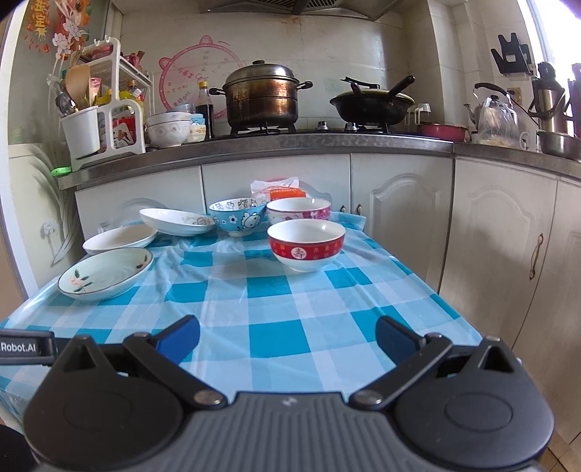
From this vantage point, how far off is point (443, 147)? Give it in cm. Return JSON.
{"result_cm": 69.1}
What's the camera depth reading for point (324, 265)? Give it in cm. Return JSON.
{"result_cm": 36.5}
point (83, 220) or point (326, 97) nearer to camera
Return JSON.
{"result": "point (83, 220)"}
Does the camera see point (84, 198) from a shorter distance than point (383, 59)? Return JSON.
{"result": true}
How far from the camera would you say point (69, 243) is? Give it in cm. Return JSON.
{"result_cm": 61.9}
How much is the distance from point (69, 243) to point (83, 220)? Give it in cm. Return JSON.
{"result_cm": 12.7}
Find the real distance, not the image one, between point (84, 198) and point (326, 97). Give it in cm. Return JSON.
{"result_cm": 103.2}
